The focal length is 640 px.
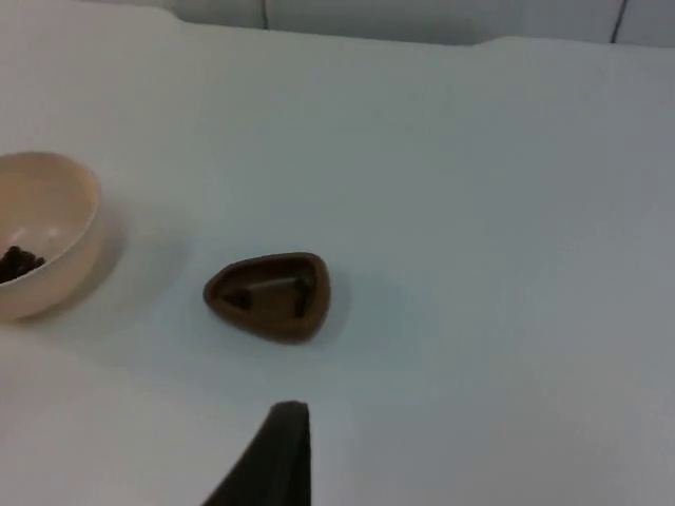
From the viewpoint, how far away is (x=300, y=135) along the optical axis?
629 millimetres

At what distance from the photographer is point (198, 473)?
41.0 cm

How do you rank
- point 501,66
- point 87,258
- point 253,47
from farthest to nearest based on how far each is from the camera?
point 253,47, point 501,66, point 87,258

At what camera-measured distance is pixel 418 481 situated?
0.396m

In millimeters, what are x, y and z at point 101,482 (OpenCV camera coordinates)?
(-149, 134, 411)

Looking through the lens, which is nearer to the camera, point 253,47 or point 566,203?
point 566,203

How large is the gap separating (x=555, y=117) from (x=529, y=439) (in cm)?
34.1

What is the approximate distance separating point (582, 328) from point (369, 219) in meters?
0.190

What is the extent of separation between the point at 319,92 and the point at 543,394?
0.396 meters

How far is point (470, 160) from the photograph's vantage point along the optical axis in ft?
1.930

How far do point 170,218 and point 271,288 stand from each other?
13.0 centimetres

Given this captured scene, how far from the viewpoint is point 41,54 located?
0.759 metres

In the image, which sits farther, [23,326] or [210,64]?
[210,64]

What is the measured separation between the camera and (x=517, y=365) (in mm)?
445

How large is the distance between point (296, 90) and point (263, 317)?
0.307 m

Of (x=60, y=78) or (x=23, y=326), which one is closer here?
(x=23, y=326)

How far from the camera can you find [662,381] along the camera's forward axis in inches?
16.92

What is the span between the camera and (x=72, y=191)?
0.528 meters

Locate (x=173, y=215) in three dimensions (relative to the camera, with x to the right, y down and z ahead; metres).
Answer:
(-0.143, -0.049, 0.567)

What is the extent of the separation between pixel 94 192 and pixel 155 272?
79 millimetres

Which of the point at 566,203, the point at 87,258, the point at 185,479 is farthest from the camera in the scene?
the point at 566,203

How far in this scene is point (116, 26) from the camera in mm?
788

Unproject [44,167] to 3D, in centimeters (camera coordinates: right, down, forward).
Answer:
(-23.6, -8.4, 52.5)
